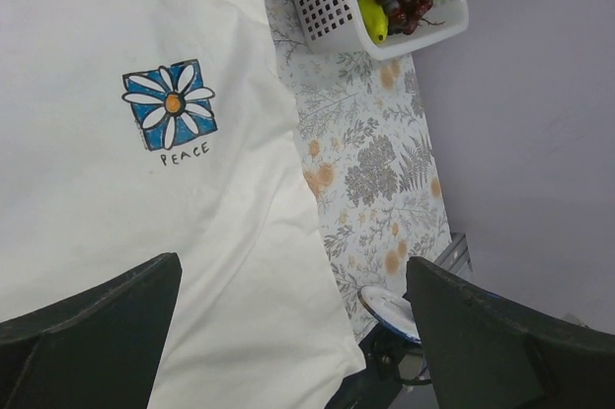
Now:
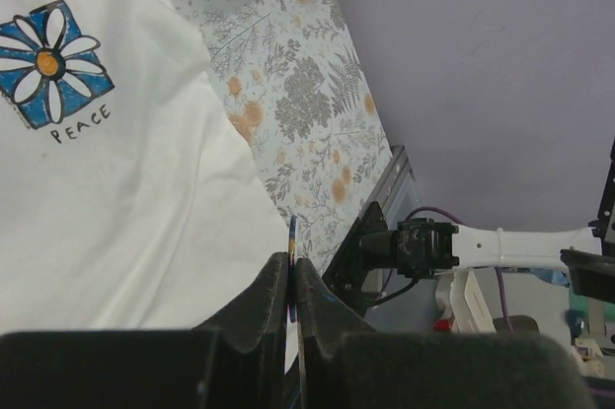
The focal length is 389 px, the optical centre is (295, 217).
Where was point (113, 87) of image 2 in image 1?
[216, 129]
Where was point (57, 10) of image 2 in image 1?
[191, 66]
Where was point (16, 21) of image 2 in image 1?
[160, 69]
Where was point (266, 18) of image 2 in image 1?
[352, 96]
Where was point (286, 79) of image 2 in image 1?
[361, 150]
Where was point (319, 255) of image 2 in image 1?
[361, 320]
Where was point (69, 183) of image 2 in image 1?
[163, 199]
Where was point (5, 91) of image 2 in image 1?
[138, 118]
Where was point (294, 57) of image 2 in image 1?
[371, 133]
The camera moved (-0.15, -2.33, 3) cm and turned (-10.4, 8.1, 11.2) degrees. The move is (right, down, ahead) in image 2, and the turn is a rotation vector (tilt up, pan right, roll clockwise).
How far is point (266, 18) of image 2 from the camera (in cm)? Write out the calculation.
Match in image 1: (352, 96)
Lens distortion: small
With the camera's turn undone = (352, 96) rotated by (10.4, -8.1, -11.2) degrees = (266, 10)
Parallax in y = 10 - 18 = -8 px, too small to triangulate
Depth by eye ~ 49.7 cm
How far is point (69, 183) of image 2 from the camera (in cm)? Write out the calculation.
Match in image 1: (163, 199)
Lens distortion: small
With the camera's turn undone = (163, 199) rotated by (10.4, -8.1, -11.2) degrees = (87, 158)
Parallax in y = 158 - 183 = -25 px
Pixels from centre = 158 - 217 = -59 px
Depth = (focal length * move down - pixels from centre * move ahead) / parallax = (389 * (-2.33) - (-59) * 3) / (-25) = (-906.37 - (-177)) / (-25) = -729.37 / (-25) = 29.2 cm
